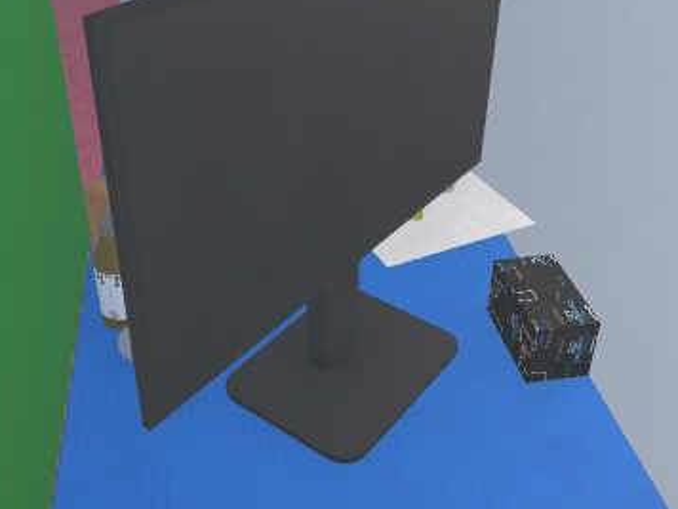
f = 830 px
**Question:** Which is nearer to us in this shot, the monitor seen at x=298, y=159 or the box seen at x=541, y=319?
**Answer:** The monitor.

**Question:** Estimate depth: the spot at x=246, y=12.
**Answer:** 550 mm.

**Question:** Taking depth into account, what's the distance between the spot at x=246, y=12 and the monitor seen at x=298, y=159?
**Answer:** 148 mm.

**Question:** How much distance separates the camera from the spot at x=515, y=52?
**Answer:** 1848 mm.

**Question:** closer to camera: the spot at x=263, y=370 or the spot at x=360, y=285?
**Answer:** The spot at x=263, y=370.

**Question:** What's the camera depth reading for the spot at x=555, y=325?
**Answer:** 847 mm.

